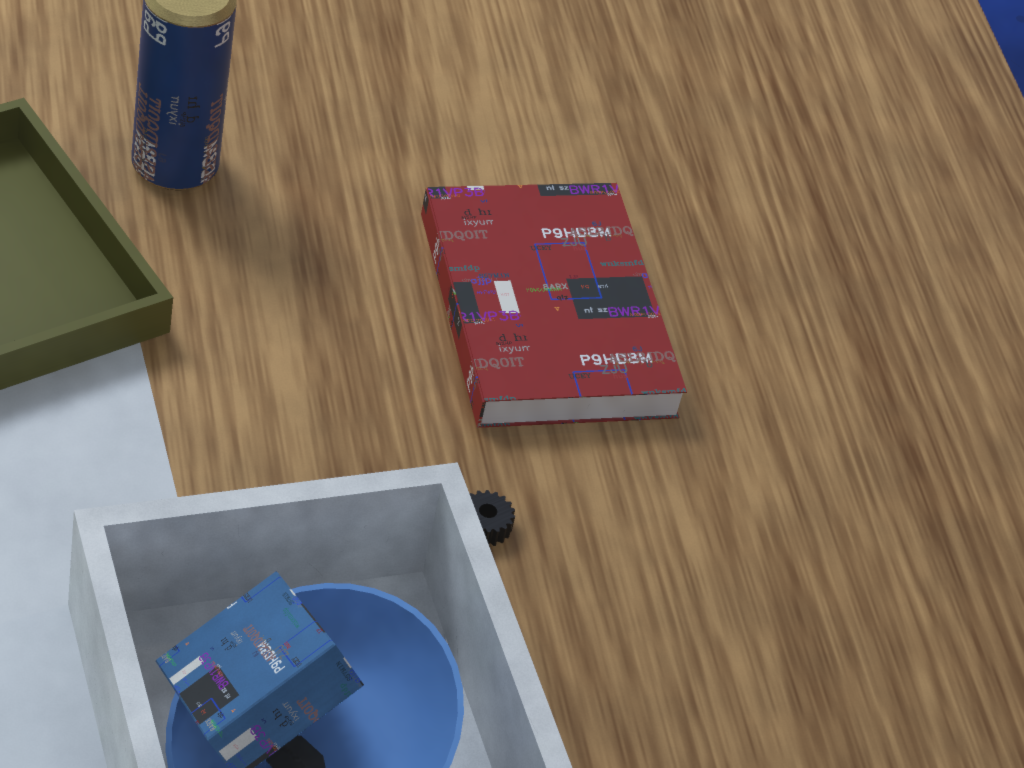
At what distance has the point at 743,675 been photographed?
1403mm

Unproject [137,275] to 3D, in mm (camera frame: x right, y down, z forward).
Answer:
(-213, -62, 1503)

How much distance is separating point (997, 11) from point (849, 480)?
5.716 feet

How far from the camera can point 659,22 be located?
1778mm

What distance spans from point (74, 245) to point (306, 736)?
15.27 inches

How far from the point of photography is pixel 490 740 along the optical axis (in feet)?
4.35

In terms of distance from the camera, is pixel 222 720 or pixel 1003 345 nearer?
pixel 222 720

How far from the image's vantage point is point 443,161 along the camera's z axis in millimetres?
1646

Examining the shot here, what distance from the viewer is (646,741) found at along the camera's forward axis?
1.36m

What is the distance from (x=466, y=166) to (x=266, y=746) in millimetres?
533

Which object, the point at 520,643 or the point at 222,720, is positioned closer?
the point at 222,720

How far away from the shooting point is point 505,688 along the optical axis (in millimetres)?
1294

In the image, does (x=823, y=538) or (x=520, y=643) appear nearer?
(x=520, y=643)

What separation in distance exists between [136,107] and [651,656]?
456mm

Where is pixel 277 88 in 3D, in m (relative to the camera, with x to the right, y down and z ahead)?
(-0.148, -0.187, 1.669)

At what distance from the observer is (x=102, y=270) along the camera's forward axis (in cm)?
152.7

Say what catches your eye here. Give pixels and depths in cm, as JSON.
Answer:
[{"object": "box", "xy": [258, 674], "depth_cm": 122.1}, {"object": "book", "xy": [550, 305], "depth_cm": 154.0}]

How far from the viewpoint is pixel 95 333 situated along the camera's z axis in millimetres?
1469
